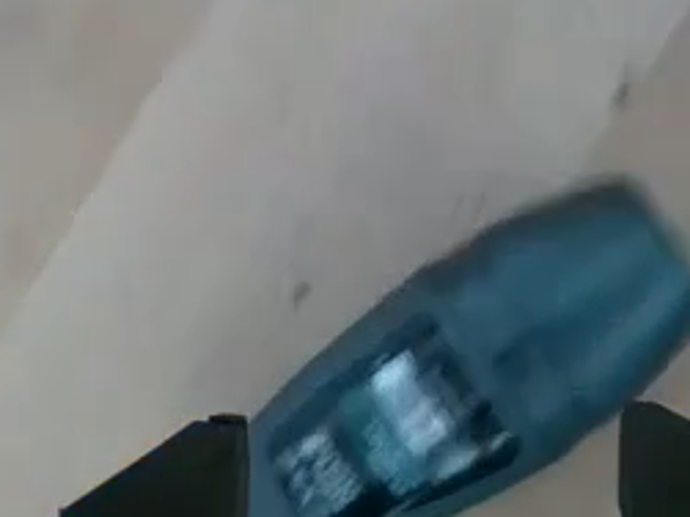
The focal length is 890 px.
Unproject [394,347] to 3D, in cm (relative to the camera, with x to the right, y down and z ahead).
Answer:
(0.9, 1.7, 16.8)

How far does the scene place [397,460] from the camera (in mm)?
168

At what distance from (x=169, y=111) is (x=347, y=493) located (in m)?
0.097

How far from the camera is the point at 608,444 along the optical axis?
0.640 feet

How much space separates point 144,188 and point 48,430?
2.46 inches

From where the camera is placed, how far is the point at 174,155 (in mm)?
209

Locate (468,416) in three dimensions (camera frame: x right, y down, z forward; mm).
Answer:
(23, 29, 163)

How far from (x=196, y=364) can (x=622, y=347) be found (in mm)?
98

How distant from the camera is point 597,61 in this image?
19.6 centimetres

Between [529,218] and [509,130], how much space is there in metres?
0.037

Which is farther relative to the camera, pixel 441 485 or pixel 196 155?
pixel 196 155

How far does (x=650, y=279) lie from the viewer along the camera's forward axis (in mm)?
158

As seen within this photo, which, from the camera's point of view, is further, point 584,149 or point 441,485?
point 584,149

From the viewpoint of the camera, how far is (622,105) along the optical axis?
0.195m

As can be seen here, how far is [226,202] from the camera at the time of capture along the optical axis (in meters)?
0.207

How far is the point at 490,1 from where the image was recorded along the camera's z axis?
19.9 cm

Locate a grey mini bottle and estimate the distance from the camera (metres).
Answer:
[482, 408], 0.162 metres
